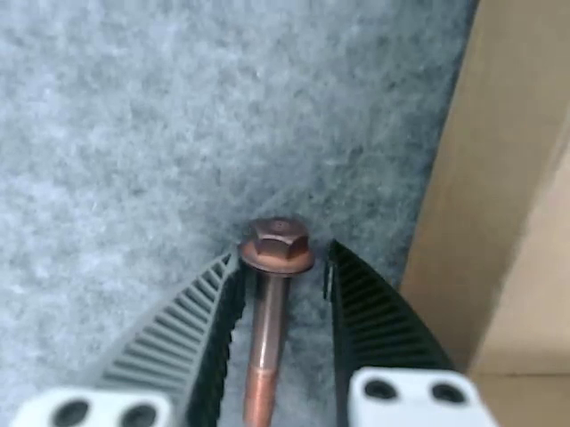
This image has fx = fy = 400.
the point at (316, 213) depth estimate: 12 centimeters.
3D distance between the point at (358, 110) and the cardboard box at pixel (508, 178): 5 centimeters.
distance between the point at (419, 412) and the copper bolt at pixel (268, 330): 5 centimeters.
